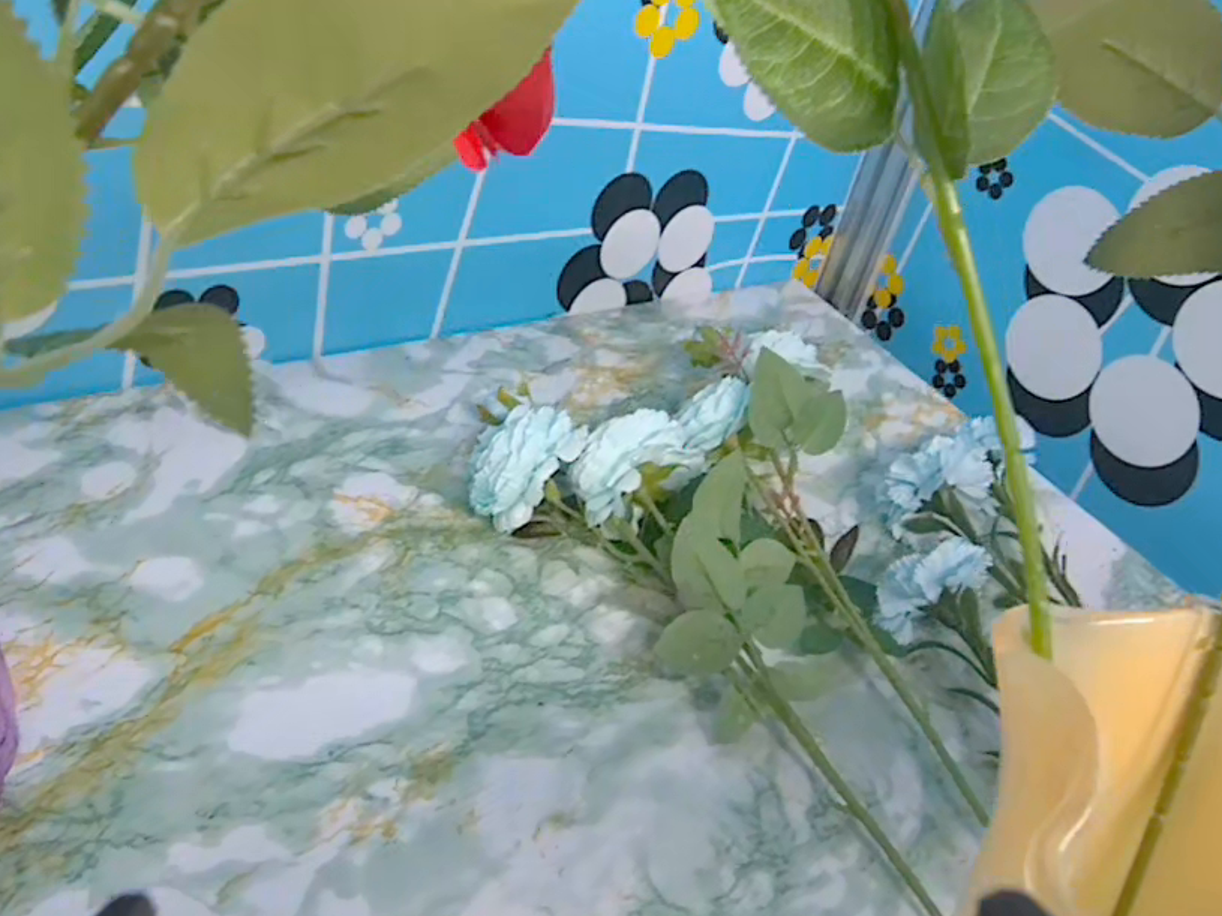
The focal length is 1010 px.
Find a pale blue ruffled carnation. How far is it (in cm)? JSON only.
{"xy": [536, 441], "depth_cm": 57.0}
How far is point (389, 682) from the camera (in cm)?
48.2
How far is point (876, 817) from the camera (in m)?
0.482
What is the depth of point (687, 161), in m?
0.767
